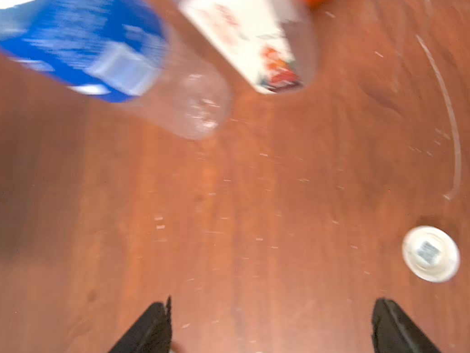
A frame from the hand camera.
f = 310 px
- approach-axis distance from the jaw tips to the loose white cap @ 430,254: 8.6 centimeters
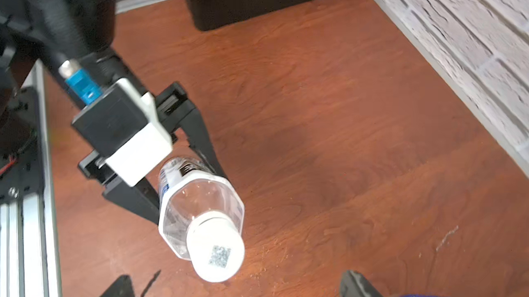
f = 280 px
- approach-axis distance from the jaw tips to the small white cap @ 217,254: 4.3 centimeters
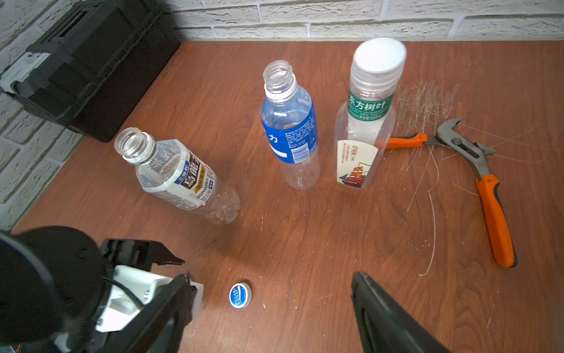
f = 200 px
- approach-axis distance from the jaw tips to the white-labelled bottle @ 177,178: 12.5 centimeters
